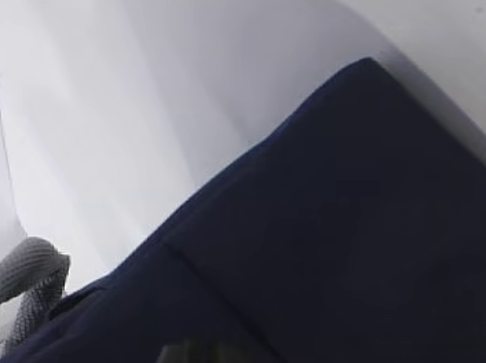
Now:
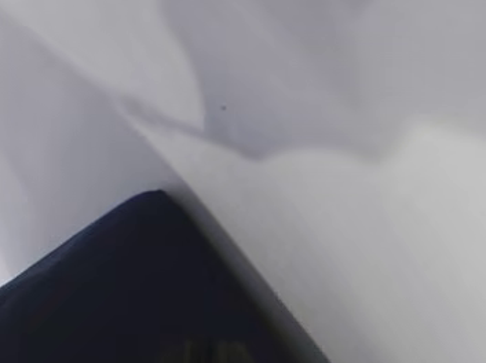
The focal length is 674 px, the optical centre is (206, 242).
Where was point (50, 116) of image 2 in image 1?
[279, 41]
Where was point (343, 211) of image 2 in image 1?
out of view
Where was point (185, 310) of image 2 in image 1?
[431, 197]
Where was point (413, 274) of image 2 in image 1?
out of view
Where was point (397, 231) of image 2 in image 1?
out of view
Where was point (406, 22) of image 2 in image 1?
out of view
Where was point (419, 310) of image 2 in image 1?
out of view
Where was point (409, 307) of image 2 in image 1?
out of view
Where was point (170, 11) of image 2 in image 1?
out of view
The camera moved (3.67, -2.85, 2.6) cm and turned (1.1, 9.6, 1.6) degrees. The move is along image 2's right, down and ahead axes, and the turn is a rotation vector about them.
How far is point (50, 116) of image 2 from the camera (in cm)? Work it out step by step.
In image 1: (279, 41)
Lens distortion: small
Corrected for the turn = (279, 41) rotated by (-1.1, -9.6, -1.6) degrees = (160, 55)
Disparity in x = 160 - 50 = 110 px
Pixels from centre = 160 - 206 = -46 px
Depth = (focal length · move right - pixels from centre · move ahead) / disparity = (674 · 3.67 - (-46) · 2.6) / 110 = (2473.58 - (-119.6)) / 110 = 2593.18 / 110 = 23.6 cm
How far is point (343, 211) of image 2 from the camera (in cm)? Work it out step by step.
In image 1: out of view, so can't triangulate
Depth by eye ≈ 15.9 cm
